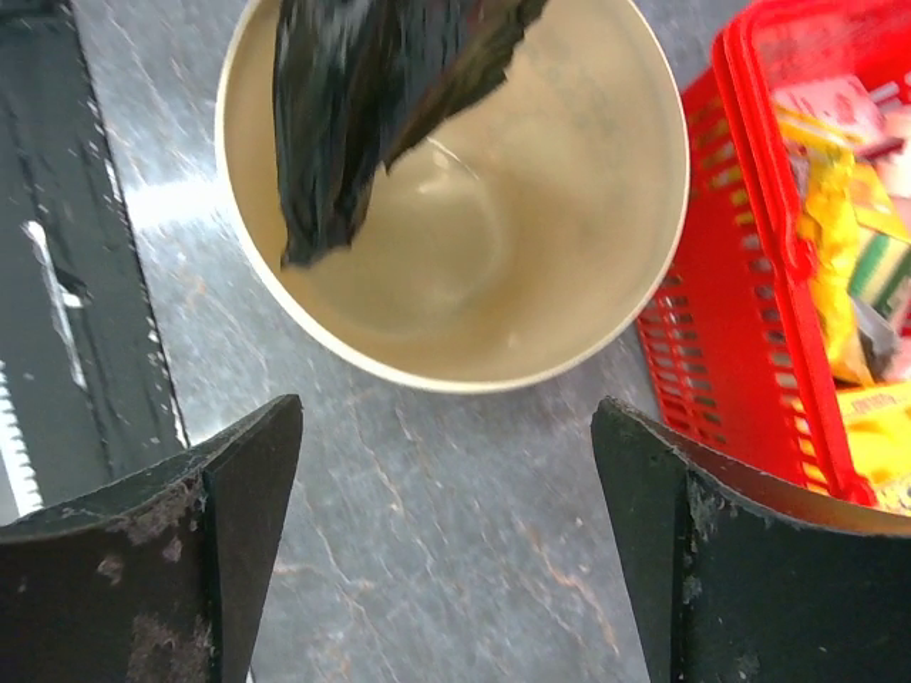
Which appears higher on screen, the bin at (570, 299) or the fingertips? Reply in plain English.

The bin at (570, 299) is higher in the image.

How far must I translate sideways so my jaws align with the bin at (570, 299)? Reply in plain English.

It's 8 cm right.

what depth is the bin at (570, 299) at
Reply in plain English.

The depth is 36 cm.

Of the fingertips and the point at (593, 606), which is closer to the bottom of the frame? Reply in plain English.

The point at (593, 606) is nearer the bottom of the frame than the fingertips.

